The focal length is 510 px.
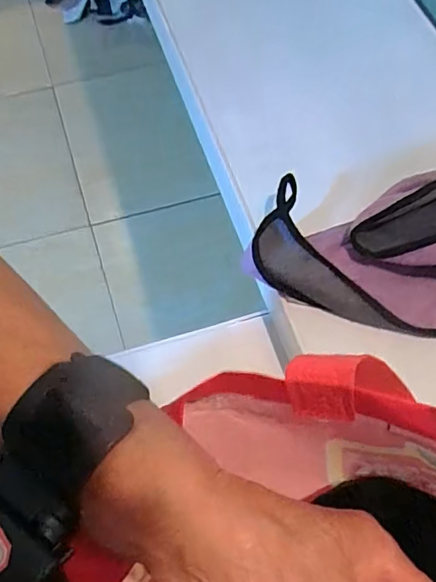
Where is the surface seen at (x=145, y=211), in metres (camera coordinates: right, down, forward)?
(-0.206, -0.207, 1.509)

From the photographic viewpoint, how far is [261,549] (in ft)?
0.504

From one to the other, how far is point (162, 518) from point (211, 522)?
0.016 metres

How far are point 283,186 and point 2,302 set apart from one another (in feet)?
1.142

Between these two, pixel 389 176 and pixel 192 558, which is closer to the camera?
pixel 192 558

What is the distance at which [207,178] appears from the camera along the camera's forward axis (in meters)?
1.508

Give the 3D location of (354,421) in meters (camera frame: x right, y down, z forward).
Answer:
(0.053, 0.052, 0.195)

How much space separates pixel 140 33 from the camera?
172.5cm

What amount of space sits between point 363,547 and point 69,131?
169.2 cm

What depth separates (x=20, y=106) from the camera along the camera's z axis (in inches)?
67.94

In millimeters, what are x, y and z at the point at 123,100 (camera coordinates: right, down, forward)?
(-284, -546, 1665)

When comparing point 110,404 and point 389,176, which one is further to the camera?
point 389,176

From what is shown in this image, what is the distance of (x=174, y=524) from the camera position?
15.5cm

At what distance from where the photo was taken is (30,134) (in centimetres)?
173.3

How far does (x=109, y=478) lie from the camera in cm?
15.9

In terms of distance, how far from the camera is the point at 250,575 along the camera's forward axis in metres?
0.150

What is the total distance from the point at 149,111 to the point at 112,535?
62.73 inches

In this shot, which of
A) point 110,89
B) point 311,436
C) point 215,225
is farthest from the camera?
point 110,89

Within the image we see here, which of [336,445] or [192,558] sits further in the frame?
[336,445]

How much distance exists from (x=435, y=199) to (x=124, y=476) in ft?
1.251

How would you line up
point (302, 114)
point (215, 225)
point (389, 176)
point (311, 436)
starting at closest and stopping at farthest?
point (311, 436)
point (389, 176)
point (302, 114)
point (215, 225)

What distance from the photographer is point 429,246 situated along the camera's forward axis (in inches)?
17.45

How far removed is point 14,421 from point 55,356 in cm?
2.6
